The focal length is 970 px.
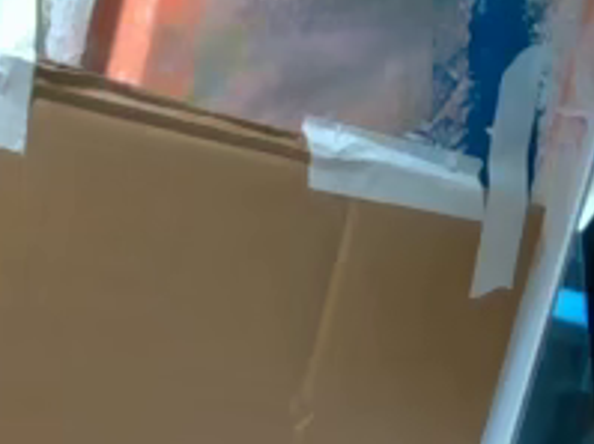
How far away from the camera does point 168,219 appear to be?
56.4cm

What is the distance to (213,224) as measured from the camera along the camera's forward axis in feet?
1.924

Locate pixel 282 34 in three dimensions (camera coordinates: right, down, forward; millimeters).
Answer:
(-11, -112, 604)

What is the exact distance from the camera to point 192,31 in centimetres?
56.2

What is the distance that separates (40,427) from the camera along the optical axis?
53.0 centimetres

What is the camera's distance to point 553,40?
0.772m

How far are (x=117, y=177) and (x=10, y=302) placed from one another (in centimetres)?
9.1

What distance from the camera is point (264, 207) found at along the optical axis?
61.1cm

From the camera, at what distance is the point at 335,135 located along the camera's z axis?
0.640 metres

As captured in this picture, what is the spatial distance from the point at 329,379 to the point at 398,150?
16.5 centimetres

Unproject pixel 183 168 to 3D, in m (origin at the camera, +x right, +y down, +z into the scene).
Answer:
(-0.067, -0.030, 0.565)

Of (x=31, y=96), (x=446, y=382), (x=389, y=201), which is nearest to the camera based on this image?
(x=31, y=96)

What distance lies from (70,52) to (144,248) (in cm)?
11.8

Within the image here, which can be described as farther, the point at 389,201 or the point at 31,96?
the point at 389,201

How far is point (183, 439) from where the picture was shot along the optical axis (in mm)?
600

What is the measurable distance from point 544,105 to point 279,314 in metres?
0.288

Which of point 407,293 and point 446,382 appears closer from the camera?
point 407,293

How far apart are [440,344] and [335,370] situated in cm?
10.8

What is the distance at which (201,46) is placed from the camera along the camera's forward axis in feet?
1.862

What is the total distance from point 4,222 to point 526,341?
483 millimetres

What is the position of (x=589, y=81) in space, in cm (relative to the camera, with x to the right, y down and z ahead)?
(22.8, -10.9, 80.9)

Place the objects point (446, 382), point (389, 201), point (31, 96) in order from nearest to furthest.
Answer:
1. point (31, 96)
2. point (389, 201)
3. point (446, 382)
